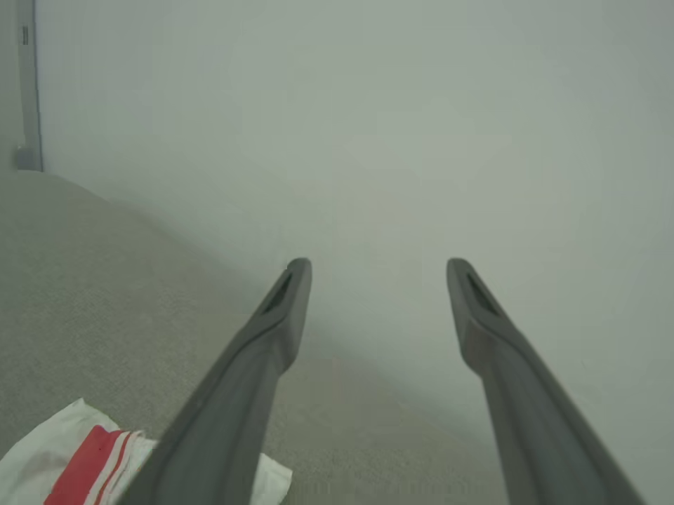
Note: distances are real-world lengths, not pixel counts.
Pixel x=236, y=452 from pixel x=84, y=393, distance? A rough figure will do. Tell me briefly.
Best guess: 0.31 meters.
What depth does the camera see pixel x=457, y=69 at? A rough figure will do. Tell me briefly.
That's 0.39 meters.
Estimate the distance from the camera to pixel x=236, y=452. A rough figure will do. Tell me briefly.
About 0.06 meters.
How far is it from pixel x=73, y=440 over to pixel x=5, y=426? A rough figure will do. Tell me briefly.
Close to 0.05 meters.
